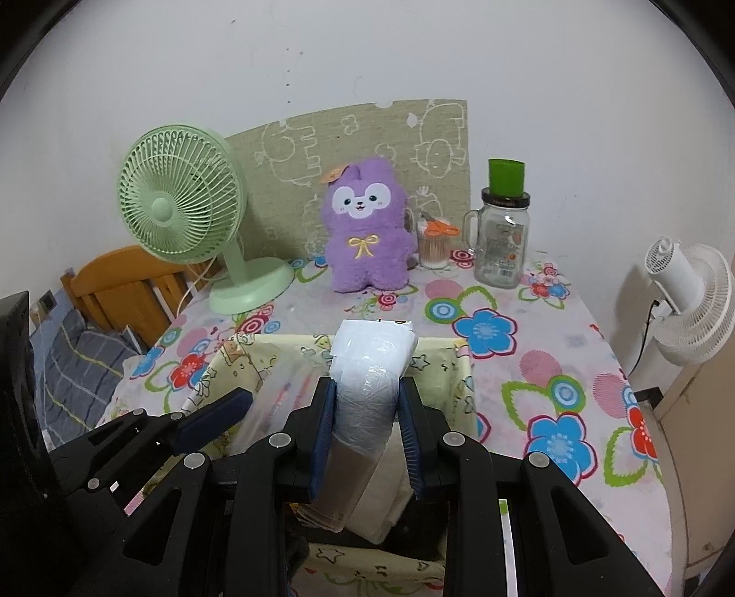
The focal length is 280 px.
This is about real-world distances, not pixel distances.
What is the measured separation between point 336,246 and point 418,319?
0.165 m

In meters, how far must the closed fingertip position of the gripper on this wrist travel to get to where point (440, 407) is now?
0.115

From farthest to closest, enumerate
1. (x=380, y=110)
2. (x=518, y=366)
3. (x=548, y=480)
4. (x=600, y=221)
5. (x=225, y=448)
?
(x=600, y=221)
(x=380, y=110)
(x=518, y=366)
(x=225, y=448)
(x=548, y=480)

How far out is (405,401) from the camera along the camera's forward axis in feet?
0.329

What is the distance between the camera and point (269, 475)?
62 mm

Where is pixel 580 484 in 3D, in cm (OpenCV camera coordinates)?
(18.5, 14.6, 15.6)

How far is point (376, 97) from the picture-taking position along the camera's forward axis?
36.9 centimetres

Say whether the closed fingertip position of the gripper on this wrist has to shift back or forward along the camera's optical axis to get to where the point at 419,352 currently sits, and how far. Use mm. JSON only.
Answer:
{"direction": "forward", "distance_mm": 67}

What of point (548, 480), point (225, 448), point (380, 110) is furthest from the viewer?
point (380, 110)

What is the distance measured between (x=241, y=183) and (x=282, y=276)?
7.86 inches

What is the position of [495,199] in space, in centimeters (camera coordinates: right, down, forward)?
(17.4, -15.3, 32.6)

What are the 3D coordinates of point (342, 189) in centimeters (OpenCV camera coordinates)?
(-3.6, -19.8, 41.5)

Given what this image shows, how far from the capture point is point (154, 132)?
227 millimetres

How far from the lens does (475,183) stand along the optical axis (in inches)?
17.34

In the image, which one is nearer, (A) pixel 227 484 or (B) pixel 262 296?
(A) pixel 227 484

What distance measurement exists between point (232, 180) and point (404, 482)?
1.191 feet

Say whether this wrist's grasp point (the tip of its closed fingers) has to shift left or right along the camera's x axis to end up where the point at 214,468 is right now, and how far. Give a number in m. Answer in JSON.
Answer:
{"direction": "left", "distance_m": 0.045}

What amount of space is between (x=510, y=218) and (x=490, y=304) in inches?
4.82

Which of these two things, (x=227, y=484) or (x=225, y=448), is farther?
(x=225, y=448)

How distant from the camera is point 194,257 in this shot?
36.4cm

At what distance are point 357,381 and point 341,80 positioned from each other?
0.485 metres

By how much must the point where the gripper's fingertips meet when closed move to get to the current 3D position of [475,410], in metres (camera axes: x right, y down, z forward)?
(0.061, 0.017, 0.016)

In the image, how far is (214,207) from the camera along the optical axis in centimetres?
30.9

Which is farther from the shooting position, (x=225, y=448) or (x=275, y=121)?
(x=275, y=121)

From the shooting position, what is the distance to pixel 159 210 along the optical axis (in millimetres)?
280

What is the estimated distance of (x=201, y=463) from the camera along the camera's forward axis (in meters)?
0.062

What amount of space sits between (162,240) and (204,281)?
0.975 ft
